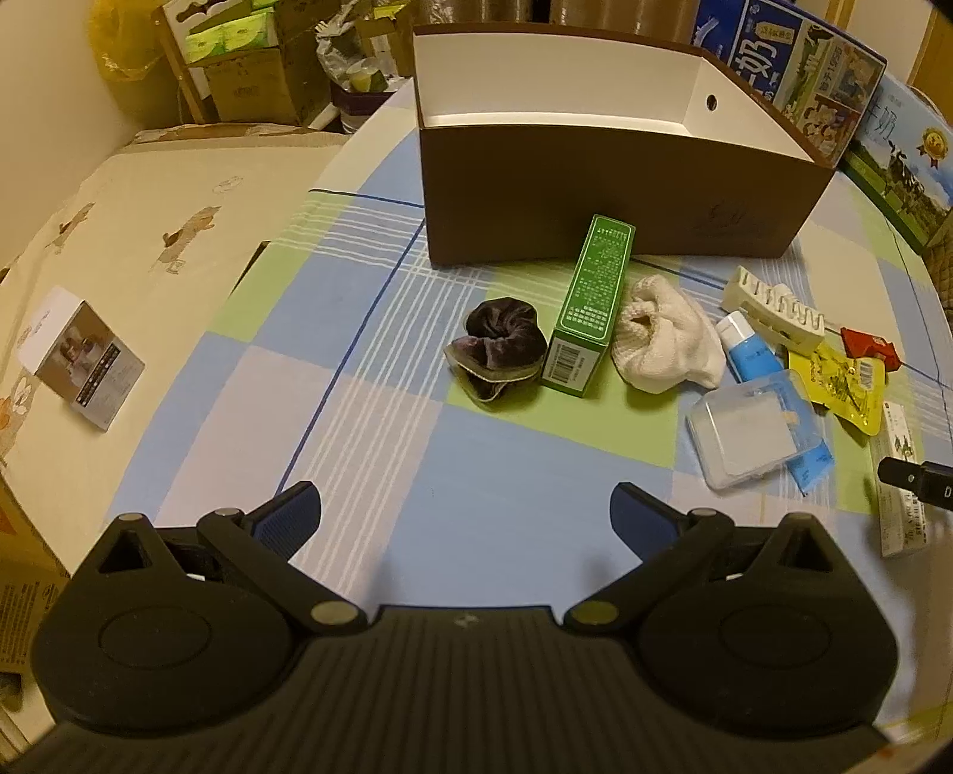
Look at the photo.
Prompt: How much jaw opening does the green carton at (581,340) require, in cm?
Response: 3.0 cm

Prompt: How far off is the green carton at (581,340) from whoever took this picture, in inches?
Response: 9.0 in

